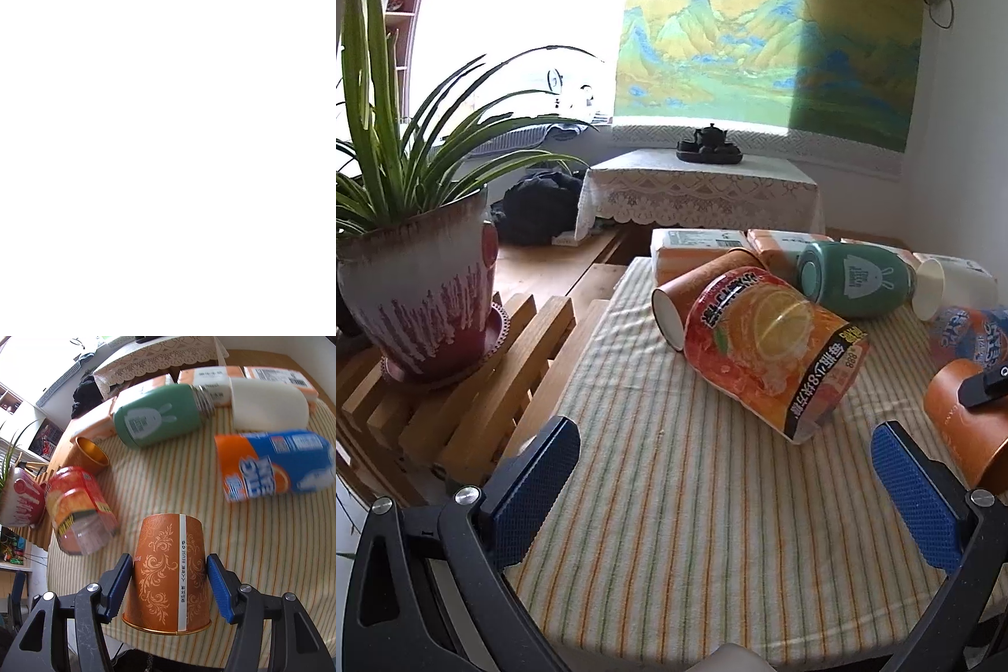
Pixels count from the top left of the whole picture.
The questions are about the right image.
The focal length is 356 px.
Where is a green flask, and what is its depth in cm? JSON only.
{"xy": [857, 279], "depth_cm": 31.2}
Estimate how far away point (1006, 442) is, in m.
0.136
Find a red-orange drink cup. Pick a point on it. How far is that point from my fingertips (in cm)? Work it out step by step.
Where the fingertips would meet: pixel (725, 406), depth ≈ 13.1 cm
Red-orange drink cup: pixel (770, 348), depth ≈ 19.0 cm
Ahead = object depth - fingertip depth = 19.0 - 13.1 = 5.9 cm
Right of the fingertips ≈ 2.4 cm
Down from the fingertips ≈ -1.6 cm
Distance = √(ahead² + right² + down²) = √(5.9² + 2.4² + (-1.6)²) = 6.6 cm
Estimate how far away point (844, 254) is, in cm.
31.6
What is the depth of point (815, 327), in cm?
19.1
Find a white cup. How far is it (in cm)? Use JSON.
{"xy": [949, 284], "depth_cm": 33.0}
